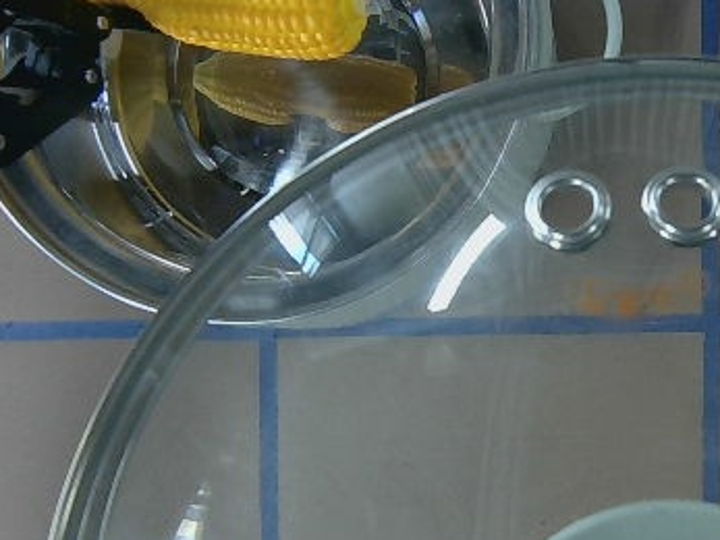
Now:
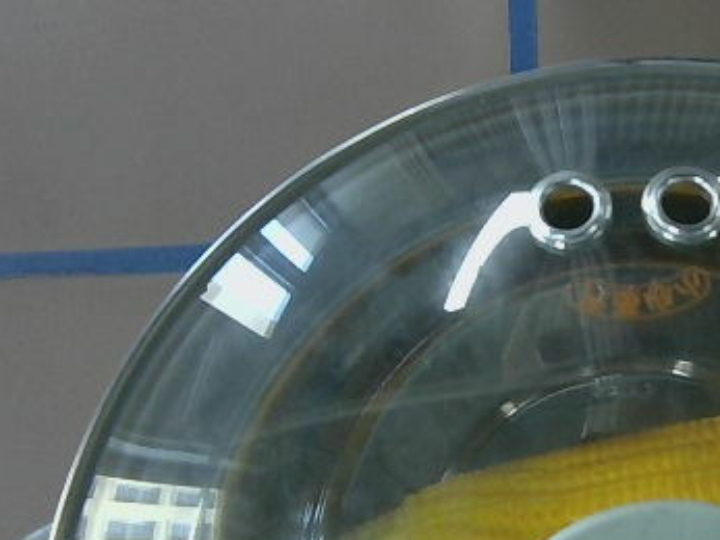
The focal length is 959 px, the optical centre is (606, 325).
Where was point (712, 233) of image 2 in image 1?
out of view
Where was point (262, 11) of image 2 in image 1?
out of view
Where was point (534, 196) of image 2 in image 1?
out of view
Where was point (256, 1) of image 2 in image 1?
out of view
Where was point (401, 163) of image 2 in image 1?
out of view
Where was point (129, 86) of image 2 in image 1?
out of view
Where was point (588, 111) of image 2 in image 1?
out of view
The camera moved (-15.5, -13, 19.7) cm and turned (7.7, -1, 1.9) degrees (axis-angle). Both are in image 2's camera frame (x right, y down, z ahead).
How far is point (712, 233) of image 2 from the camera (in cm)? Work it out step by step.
Same point in image 1: out of view, so can't triangulate
Depth ≈ 22.0 cm
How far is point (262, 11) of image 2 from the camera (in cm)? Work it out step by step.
Same point in image 1: out of view, so can't triangulate
Depth ≈ 35.1 cm
